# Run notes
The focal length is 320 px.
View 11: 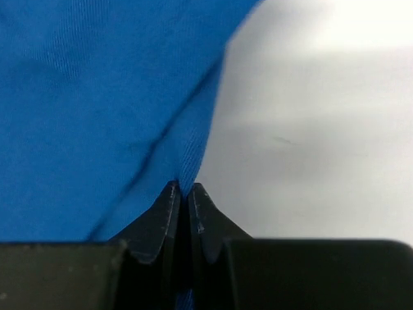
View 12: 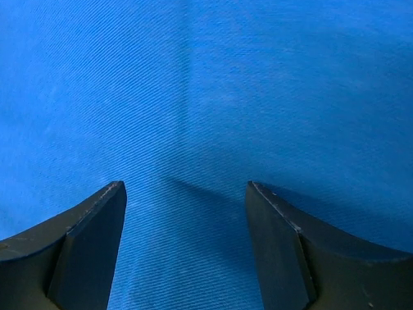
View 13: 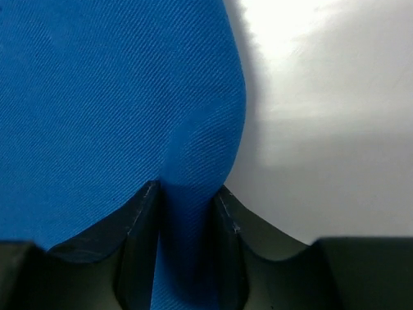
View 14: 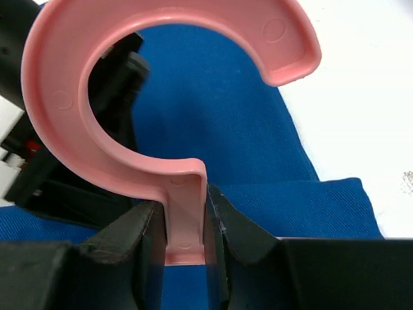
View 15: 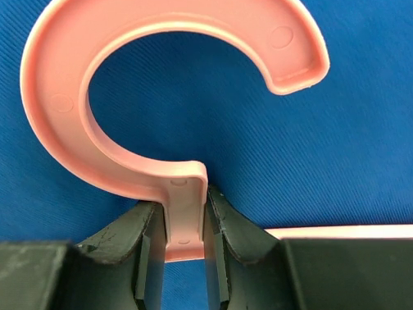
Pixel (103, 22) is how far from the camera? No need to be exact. 73 mm.
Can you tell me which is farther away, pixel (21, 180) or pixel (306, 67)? Pixel (21, 180).
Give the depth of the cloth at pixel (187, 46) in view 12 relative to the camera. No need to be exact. 152 mm.
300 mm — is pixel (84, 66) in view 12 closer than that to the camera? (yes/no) Yes.
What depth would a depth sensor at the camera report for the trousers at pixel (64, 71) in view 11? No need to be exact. 175 mm.
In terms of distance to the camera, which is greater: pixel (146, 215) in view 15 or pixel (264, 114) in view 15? Pixel (264, 114) in view 15.
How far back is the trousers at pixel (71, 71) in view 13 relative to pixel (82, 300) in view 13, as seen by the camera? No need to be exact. 93 mm.
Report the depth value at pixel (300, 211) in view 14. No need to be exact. 251 mm.
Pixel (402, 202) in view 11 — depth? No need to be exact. 207 mm.
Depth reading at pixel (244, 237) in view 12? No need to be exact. 154 mm.
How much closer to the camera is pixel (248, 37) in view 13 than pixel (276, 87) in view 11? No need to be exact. 74 mm.
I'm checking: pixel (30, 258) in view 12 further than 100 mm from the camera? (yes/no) No.
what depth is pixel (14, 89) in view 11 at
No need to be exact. 183 mm.
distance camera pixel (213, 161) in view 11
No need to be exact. 205 mm.
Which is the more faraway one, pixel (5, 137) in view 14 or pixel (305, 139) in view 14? Pixel (305, 139) in view 14.
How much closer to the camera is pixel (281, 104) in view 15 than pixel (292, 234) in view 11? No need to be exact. 90 mm.
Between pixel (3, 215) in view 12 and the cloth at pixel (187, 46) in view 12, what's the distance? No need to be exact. 173 mm.
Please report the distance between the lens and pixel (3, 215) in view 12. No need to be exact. 215 mm.
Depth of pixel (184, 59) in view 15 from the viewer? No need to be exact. 108 mm.
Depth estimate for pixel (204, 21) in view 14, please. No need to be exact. 75 mm.
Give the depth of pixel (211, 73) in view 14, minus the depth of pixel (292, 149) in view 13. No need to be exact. 207 mm.
